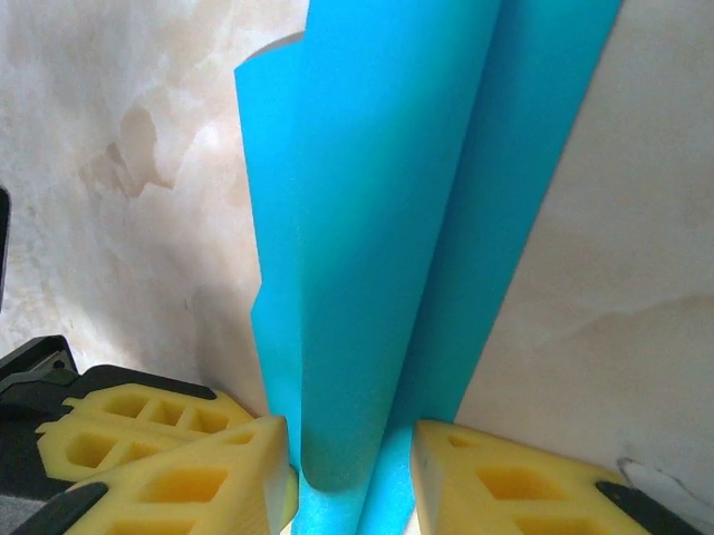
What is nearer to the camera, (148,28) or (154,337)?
(148,28)

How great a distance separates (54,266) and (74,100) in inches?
4.65

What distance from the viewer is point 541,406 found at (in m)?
0.072

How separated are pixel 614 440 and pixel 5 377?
168 millimetres

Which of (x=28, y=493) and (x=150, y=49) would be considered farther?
(x=150, y=49)

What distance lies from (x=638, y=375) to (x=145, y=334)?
0.571ft

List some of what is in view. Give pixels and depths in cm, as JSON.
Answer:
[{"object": "paper", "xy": [379, 223], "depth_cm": 6.5}]

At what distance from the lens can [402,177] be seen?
62 millimetres

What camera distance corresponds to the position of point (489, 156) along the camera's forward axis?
0.061m

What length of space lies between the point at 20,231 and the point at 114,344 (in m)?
0.134

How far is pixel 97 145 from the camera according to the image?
16.3 cm

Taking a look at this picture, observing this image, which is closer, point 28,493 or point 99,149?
point 28,493

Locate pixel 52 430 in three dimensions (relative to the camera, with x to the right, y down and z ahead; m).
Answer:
(-0.077, 0.040, 0.109)

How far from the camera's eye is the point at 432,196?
0.207ft

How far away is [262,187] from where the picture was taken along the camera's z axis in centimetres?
9.8

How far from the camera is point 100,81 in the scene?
0.485ft

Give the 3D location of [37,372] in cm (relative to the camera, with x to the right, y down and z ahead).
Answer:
(-9.6, 3.0, 13.1)

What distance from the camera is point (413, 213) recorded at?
6.4 centimetres
